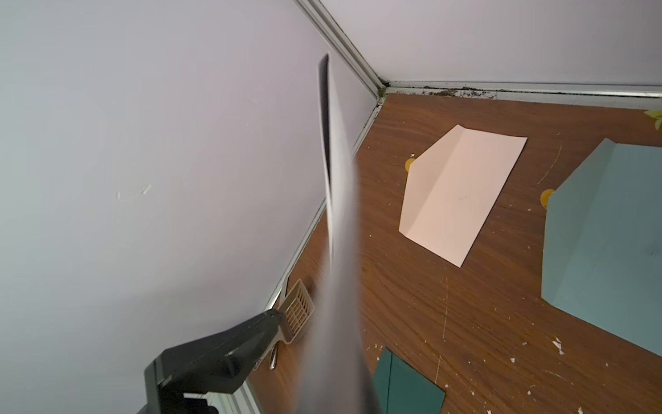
Distance of the point at x=486, y=157 from the lens? Report lengths in centimeters. Round it.
=> 55
Find how much deeper the point at x=89, y=93 is than the point at x=560, y=8 in this image. Report lengths in centimeters. Round it.
=> 8
camera distance: the point at x=535, y=326 less than the point at x=545, y=116? Return a boolean.
=> True
Can you tell how far the point at x=206, y=35 is from the camera? Report lengths in centimeters. Round it.
=> 54
The point at x=535, y=326 and the point at x=89, y=93: distance? Report lengths in centimeters. Round it.
=> 73
